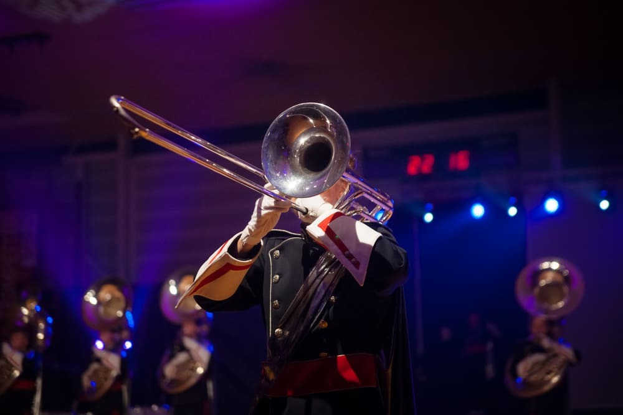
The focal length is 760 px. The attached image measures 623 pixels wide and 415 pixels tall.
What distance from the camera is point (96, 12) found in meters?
6.17

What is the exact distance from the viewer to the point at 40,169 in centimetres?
1038

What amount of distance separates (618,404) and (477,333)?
60.0 inches

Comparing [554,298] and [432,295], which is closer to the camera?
[554,298]

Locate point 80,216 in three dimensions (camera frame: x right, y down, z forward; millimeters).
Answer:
(-3068, 116, 10125)

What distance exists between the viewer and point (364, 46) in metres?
6.96

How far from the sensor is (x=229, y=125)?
31.2 ft

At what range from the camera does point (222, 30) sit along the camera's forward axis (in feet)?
21.8

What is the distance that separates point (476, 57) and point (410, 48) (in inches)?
28.5

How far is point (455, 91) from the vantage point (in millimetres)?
8336

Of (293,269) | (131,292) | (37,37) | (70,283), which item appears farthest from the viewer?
(70,283)

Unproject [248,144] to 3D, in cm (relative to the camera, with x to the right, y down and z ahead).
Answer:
(-78, -77, 937)

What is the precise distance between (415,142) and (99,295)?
3.86m

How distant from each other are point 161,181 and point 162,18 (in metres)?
3.68

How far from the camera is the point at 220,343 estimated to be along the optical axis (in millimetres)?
8227

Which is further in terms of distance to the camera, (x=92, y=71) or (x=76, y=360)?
(x=76, y=360)

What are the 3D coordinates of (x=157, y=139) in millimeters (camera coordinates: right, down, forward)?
(-482, -213, 2393)

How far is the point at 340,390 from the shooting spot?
2354 millimetres

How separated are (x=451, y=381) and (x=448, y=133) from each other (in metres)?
2.74

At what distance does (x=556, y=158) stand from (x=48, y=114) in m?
5.78

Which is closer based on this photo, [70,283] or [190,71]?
[190,71]

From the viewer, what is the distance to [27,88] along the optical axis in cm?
801

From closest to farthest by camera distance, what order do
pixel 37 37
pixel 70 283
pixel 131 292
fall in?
pixel 37 37, pixel 131 292, pixel 70 283
